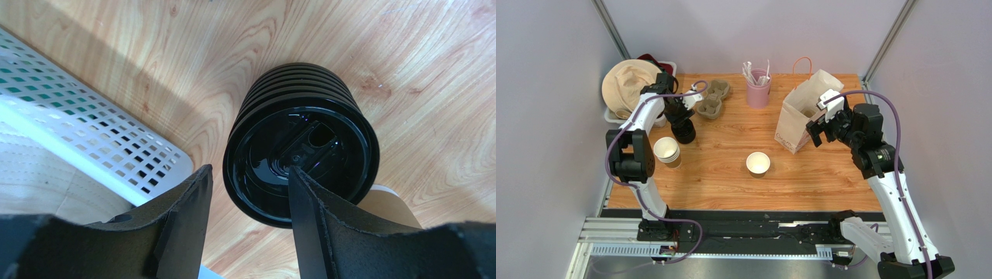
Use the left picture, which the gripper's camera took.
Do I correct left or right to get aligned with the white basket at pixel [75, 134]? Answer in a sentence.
To line up with the white basket at pixel [75, 134], the gripper must shift left.

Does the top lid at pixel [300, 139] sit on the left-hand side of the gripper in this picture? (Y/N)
N

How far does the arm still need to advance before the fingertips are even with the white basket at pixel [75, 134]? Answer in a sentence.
The gripper's remaining advance to be level with the white basket at pixel [75, 134] is 3.1 centimeters.

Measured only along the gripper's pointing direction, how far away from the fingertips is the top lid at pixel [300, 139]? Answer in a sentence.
The axial distance from the jaws to the top lid at pixel [300, 139] is 1.5 centimeters.

